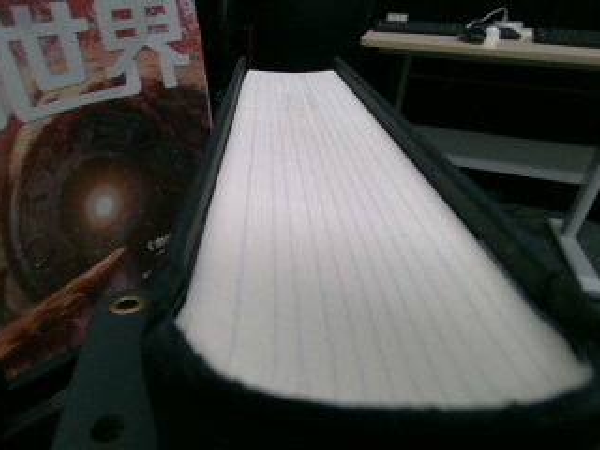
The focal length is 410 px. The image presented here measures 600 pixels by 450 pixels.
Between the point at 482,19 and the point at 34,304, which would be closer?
the point at 34,304

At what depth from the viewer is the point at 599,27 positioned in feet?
4.811

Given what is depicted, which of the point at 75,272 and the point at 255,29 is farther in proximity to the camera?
the point at 255,29

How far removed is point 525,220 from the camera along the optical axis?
190.6 centimetres

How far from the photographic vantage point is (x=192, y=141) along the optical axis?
212 mm

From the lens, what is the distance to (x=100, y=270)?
19.7 centimetres

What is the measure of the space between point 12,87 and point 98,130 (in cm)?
3.9

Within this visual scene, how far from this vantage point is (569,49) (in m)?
1.217

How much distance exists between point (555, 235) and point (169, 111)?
1927 mm

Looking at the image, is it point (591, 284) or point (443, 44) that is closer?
point (443, 44)

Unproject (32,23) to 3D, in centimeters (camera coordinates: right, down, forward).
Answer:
(-10.1, -7.7, 14.5)

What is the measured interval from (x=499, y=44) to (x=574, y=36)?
242 millimetres

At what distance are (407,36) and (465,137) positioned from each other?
1.808ft

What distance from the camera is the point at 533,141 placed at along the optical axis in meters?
1.645

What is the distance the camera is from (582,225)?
6.240 feet

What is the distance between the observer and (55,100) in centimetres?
16.0

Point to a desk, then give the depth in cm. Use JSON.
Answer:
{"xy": [514, 45], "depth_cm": 122.6}

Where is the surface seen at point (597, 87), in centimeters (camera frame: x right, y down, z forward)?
(104.0, -48.5, 151.8)
